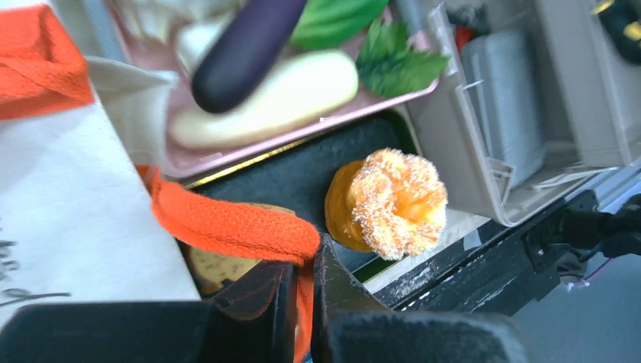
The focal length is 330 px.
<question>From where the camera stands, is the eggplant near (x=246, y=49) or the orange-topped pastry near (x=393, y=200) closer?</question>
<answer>the eggplant</answer>
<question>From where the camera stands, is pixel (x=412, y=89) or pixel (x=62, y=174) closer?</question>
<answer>pixel (x=62, y=174)</answer>
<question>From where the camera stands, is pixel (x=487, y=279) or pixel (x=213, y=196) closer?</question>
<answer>pixel (x=213, y=196)</answer>
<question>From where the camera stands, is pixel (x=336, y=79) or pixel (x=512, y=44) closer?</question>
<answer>pixel (x=336, y=79)</answer>
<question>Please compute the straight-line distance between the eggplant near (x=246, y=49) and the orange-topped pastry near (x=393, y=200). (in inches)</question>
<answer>8.0 inches</answer>
